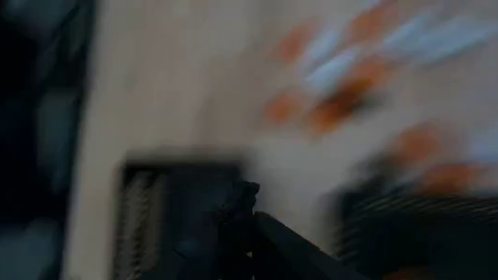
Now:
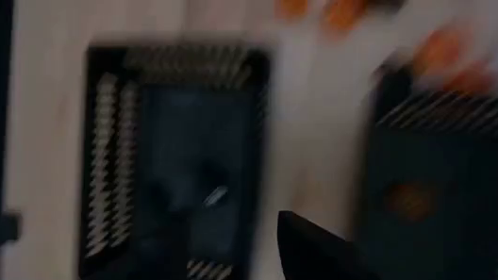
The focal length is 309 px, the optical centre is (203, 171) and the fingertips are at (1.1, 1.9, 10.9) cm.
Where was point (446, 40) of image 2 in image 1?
[418, 140]
